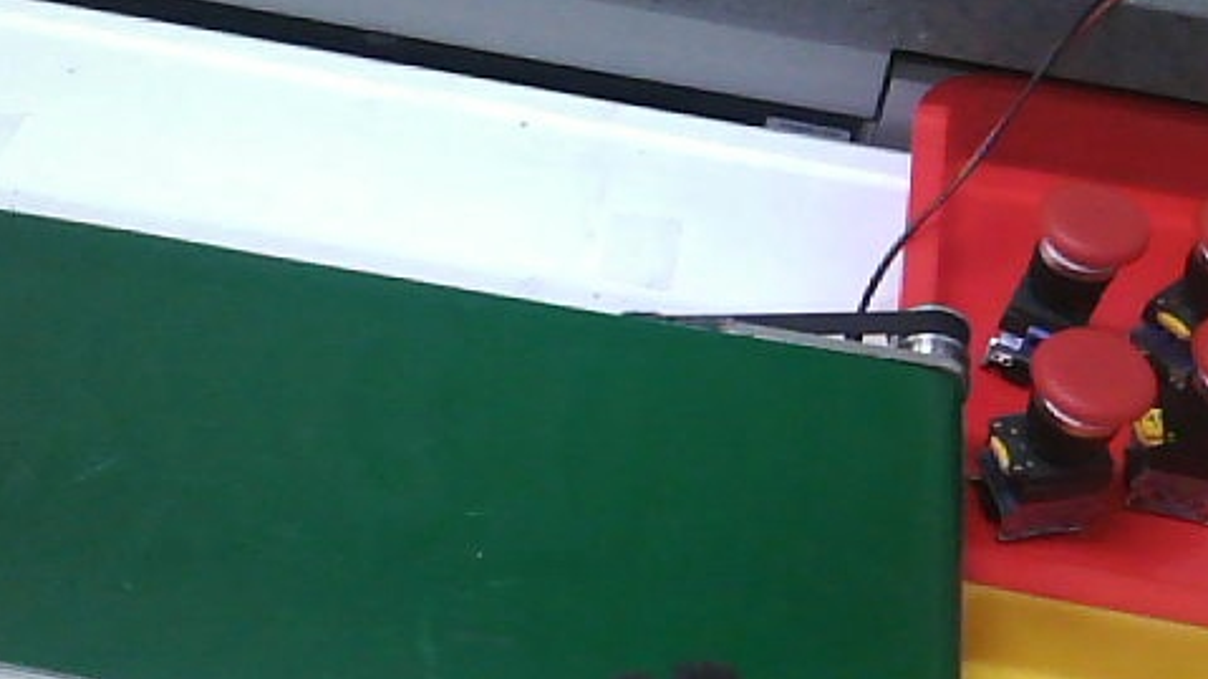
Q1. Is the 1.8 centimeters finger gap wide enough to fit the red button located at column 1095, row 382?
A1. no

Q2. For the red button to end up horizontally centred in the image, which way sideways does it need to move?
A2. left

